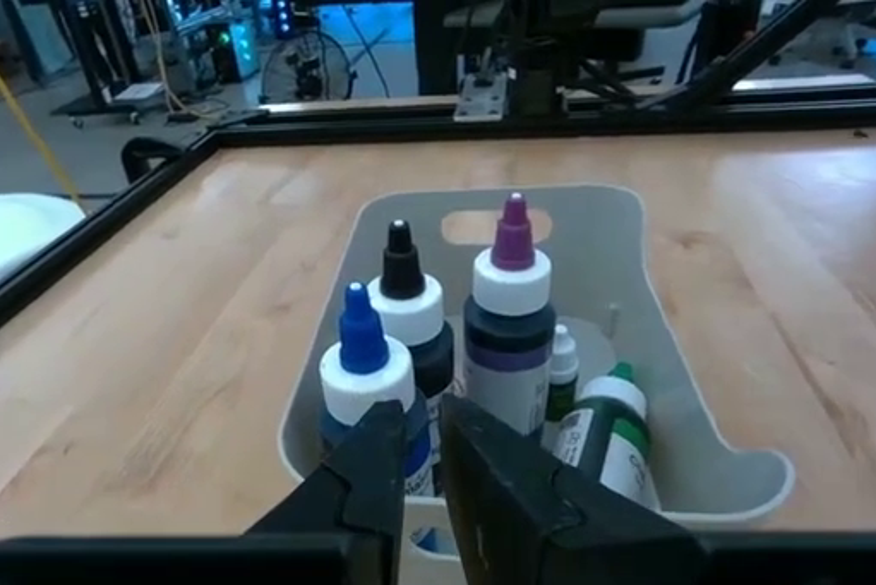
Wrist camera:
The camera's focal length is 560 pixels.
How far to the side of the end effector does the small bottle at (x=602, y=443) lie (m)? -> 0.077 m right.
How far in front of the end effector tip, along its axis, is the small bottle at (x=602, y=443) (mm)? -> About 78 mm.
